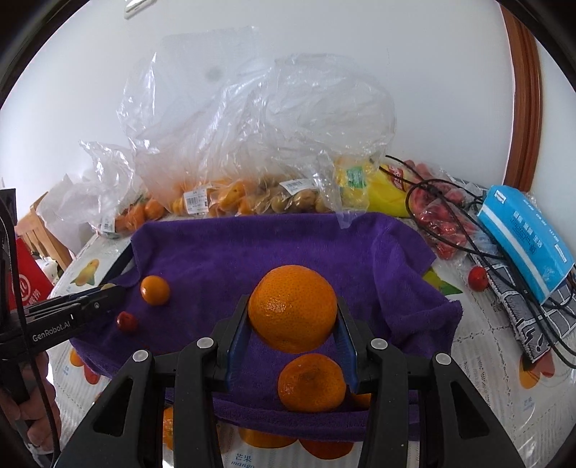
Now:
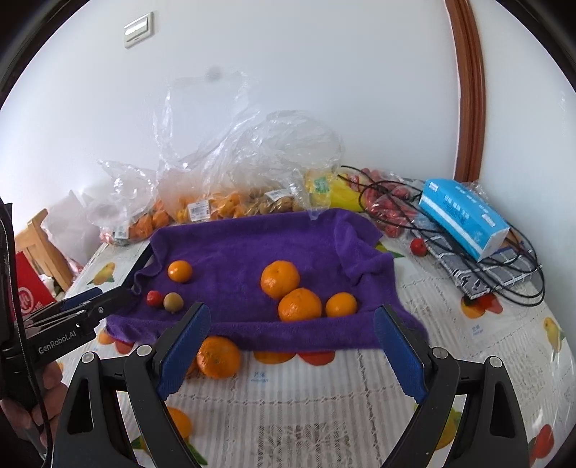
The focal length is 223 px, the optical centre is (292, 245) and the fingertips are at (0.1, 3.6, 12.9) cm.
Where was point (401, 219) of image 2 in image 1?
[460, 237]
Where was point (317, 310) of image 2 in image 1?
[339, 397]
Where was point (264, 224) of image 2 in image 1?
[275, 226]
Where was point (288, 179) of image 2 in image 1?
[312, 167]
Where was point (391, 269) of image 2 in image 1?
[454, 325]
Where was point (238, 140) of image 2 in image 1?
[244, 110]
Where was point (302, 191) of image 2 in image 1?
[330, 186]
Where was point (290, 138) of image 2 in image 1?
[317, 110]
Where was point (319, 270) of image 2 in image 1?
[347, 305]
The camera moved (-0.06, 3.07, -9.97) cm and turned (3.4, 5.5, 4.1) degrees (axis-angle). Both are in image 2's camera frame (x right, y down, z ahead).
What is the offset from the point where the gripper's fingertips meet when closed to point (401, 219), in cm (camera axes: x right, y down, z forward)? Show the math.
Match in image 1: (460, 237)
Lens distortion: too large to triangulate
Depth by eye ≈ 32.1 cm
Right of the camera ≈ 17.3 cm
Down from the camera ≈ -4.0 cm
Offset = (right, down, depth) - fingertips = (17.3, -4.0, 32.1) - (0.1, 3.6, 12.9) = (17.2, -7.6, 19.2) cm
If I closed now, would that point be between the fingertips? no
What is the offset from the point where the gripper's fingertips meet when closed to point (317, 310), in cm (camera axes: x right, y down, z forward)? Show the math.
Match in image 1: (339, 397)
Lens distortion: too large to triangulate
Depth by eye ≈ 20.1 cm
Right of the camera ≈ 2.3 cm
Down from the camera ≈ 6.1 cm
Offset = (right, down, depth) - fingertips = (2.3, 6.1, 20.1) - (0.1, 3.6, 12.9) = (2.2, 2.5, 7.2) cm
If I closed now, would that point be between the fingertips? no
